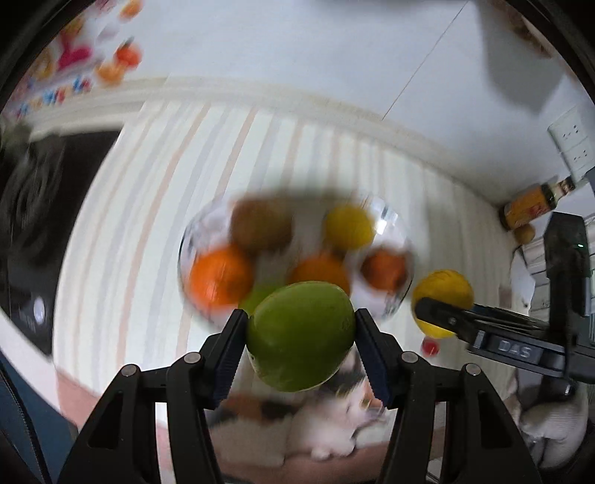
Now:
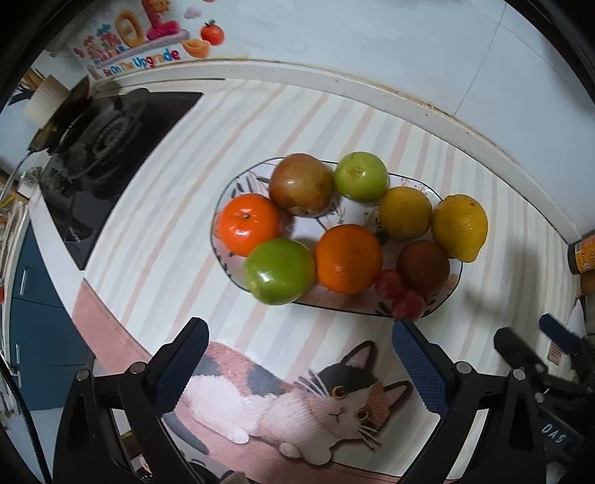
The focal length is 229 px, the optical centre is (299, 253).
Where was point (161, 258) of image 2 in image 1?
[132, 325]
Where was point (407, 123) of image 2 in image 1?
[337, 131]
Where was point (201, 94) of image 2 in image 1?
[120, 128]
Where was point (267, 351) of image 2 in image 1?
hidden
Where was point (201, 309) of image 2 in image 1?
hidden
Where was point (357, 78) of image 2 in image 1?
[286, 91]
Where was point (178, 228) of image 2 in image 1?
[139, 289]
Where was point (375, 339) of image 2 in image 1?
hidden
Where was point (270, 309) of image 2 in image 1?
hidden
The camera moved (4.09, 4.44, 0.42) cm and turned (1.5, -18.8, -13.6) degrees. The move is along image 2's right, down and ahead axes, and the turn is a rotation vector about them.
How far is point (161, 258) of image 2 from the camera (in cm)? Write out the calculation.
In image 1: (132, 325)
Lens distortion: too large to triangulate
Depth ~ 25.4 cm
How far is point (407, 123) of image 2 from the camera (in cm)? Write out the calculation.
In image 1: (337, 131)
Lens distortion: too large to triangulate
Depth ~ 29.3 cm
